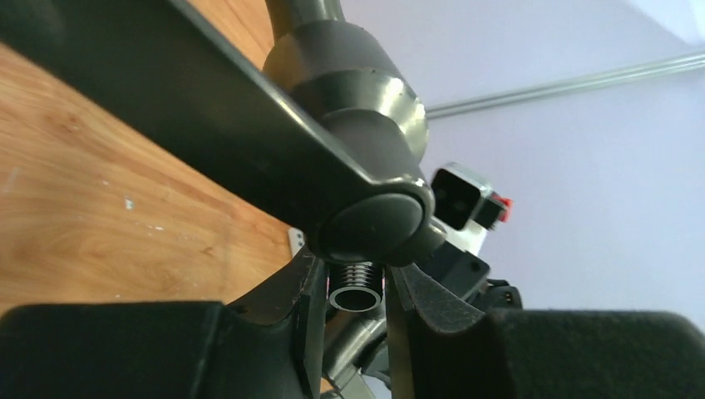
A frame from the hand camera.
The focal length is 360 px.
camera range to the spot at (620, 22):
31.1in
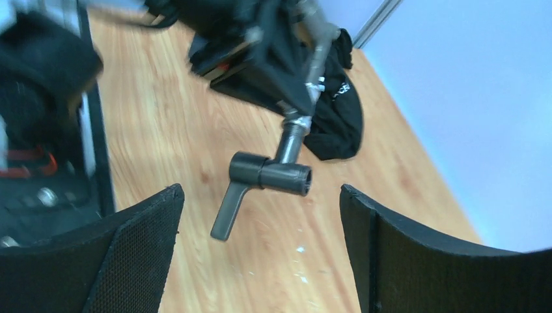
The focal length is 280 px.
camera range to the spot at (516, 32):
22.0in
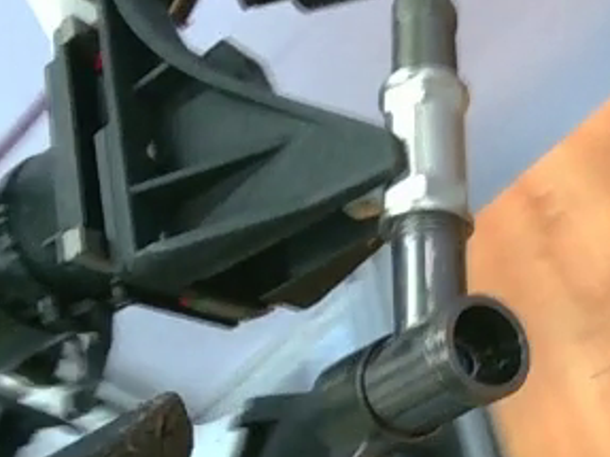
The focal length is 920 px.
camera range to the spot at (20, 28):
25.7in
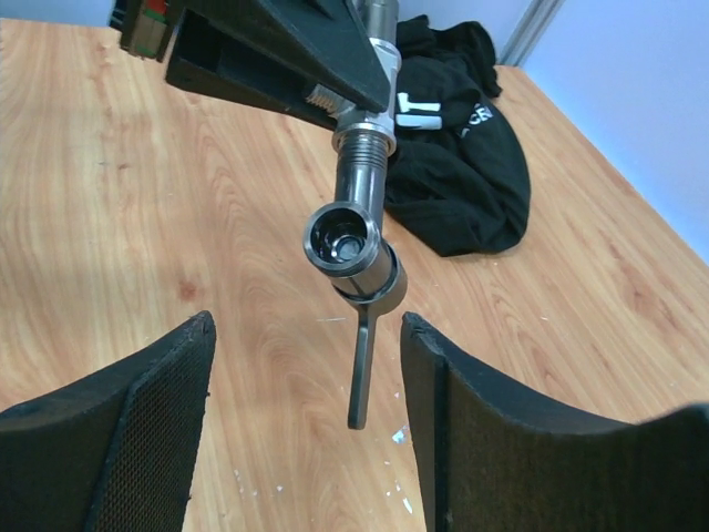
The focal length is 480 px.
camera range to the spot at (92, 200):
13.6in
